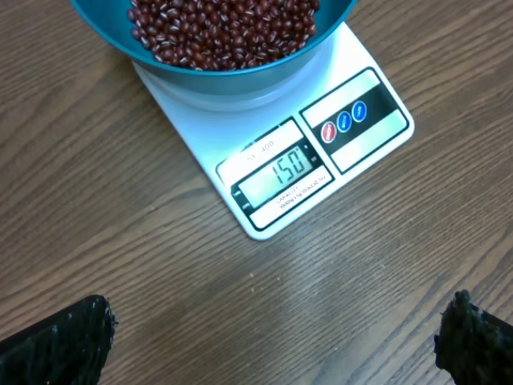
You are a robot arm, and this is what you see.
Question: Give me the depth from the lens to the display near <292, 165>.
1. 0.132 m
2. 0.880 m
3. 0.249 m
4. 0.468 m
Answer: 3

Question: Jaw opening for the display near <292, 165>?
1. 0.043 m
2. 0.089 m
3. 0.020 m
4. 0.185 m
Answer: 3

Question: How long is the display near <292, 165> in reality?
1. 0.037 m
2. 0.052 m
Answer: 2

